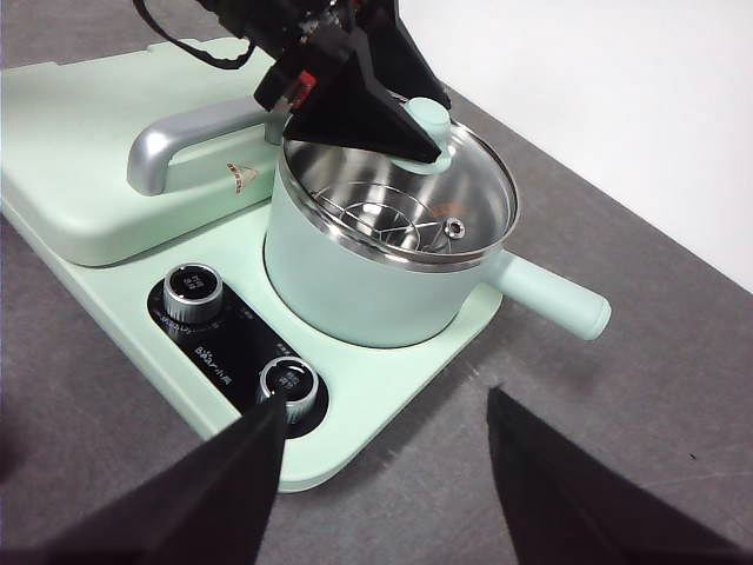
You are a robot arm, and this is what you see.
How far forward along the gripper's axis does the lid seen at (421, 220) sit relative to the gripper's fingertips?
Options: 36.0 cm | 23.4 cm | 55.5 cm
23.4 cm
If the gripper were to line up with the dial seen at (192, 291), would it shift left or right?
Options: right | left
left
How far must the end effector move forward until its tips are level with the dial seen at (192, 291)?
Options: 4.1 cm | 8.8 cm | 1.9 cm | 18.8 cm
18.8 cm
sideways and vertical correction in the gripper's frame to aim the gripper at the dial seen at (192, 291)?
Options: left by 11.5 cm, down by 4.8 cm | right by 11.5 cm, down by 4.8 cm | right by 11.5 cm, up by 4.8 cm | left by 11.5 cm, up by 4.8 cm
left by 11.5 cm, down by 4.8 cm
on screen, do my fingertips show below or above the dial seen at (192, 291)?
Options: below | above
below
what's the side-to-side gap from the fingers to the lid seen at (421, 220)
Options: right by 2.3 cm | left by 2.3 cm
right by 2.3 cm
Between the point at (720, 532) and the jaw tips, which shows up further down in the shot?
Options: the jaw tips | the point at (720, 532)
the point at (720, 532)
